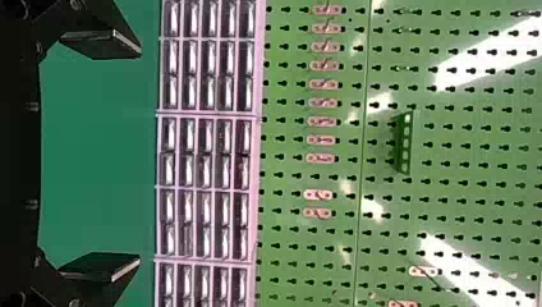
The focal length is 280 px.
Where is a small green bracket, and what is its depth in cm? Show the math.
Position in the image: (403, 131)
Opposite edges: (401, 173), (404, 113)
Size in the image = sqrt((404 - 401)^2 + (173 - 113)^2) = 60 px
Real size: about 15.6 cm
Depth = focal length * real size / size in the image = 280 * 15.6 / 60 = 72.8 cm
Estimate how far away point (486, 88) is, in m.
0.718
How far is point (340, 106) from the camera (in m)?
0.742
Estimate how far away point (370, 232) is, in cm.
75.6
